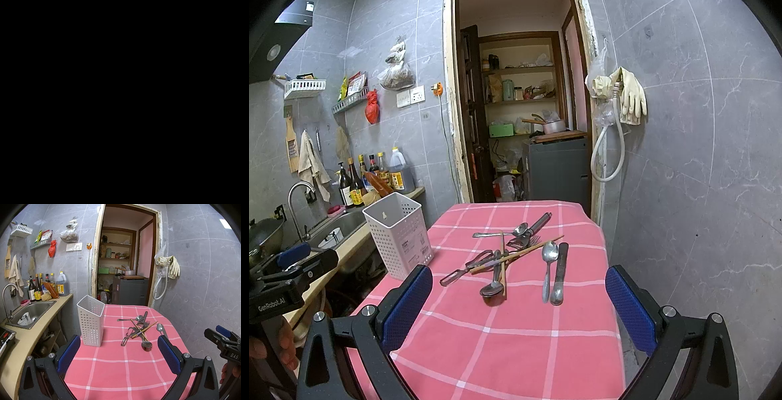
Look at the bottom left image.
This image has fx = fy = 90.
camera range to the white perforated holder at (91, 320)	28 centimeters
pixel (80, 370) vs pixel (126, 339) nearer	pixel (80, 370)
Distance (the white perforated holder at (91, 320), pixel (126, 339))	17 centimeters
